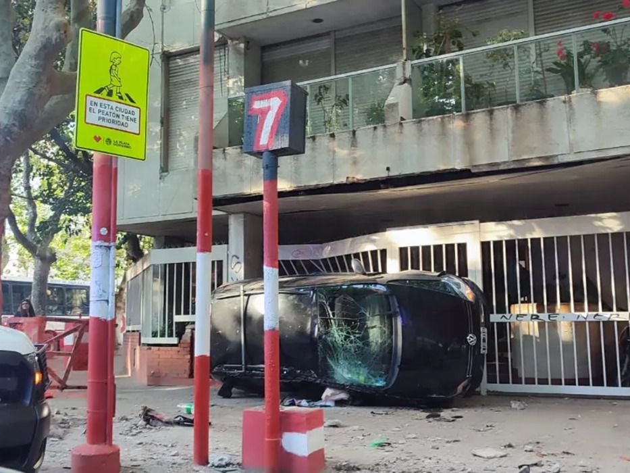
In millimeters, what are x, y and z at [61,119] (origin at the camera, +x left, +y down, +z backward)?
(3094, -1431, -8436)

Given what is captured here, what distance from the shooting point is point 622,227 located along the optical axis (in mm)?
9479

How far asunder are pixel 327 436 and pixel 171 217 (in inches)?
263

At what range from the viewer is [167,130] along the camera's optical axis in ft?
43.9

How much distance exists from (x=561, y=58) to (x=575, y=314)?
338cm

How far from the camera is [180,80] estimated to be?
13618 mm

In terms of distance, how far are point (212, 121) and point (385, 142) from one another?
465 cm

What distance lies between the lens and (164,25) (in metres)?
13.7

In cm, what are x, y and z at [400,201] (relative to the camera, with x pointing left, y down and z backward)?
(-139, -57, -1155)

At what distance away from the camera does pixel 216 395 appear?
1051 cm

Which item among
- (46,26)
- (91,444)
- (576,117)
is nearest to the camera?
(91,444)

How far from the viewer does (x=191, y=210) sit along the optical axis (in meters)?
12.4

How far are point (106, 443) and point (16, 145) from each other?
12.7 ft

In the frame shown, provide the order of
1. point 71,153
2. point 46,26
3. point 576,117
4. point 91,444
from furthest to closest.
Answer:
point 71,153 > point 576,117 > point 46,26 > point 91,444

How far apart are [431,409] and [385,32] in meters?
6.81

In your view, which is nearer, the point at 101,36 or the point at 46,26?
the point at 101,36

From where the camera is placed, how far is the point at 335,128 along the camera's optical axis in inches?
422

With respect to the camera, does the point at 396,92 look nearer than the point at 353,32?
Yes

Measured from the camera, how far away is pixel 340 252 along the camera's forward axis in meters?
11.8

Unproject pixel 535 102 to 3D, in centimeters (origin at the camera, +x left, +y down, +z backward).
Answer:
(-283, -173, -925)

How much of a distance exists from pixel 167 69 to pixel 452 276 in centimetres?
771

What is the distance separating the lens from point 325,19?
12.3m

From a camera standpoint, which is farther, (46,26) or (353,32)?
(353,32)
